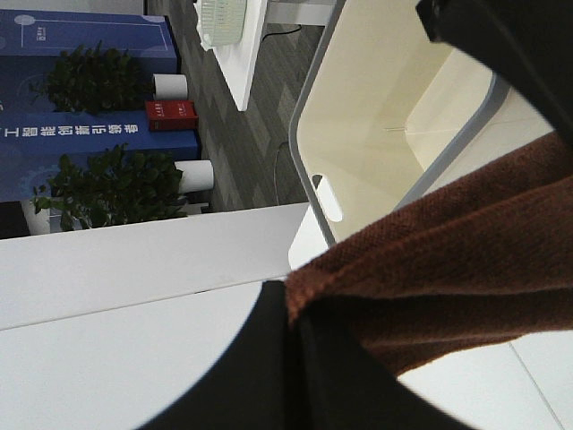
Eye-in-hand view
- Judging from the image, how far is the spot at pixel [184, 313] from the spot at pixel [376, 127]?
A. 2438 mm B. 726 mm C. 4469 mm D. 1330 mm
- B.
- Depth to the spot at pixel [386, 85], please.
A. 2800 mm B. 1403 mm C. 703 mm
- C.
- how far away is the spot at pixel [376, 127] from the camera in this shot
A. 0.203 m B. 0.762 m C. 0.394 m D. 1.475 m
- B.
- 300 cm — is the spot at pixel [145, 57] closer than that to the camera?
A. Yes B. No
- B.
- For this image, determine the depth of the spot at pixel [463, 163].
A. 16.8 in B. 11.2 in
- A.
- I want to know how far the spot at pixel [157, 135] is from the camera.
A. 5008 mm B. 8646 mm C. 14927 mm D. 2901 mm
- A.
